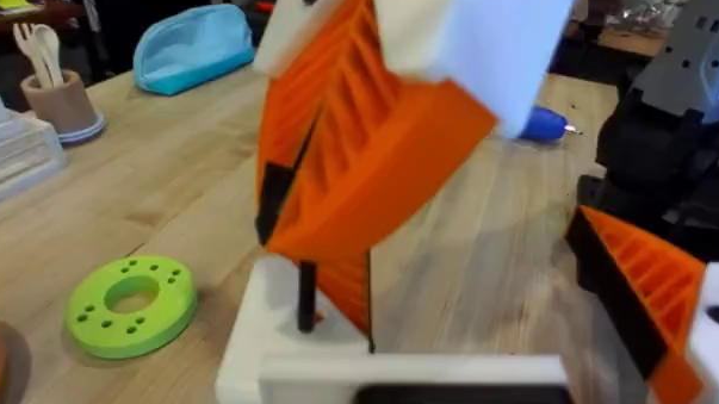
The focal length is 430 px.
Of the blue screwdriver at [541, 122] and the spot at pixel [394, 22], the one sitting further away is the blue screwdriver at [541, 122].
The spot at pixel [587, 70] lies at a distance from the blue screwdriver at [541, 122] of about one thousand two hundred sixty-nine millimetres.
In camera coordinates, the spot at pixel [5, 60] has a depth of two thousand four hundred ninety-seven millimetres.
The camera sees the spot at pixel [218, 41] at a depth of seven hundred one millimetres.
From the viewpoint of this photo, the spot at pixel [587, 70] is one thousand six hundred thirty millimetres away.
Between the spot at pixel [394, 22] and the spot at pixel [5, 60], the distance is three thousand two hundred twenty-four millimetres.
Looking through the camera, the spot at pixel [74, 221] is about four hundred seventeen millimetres away.
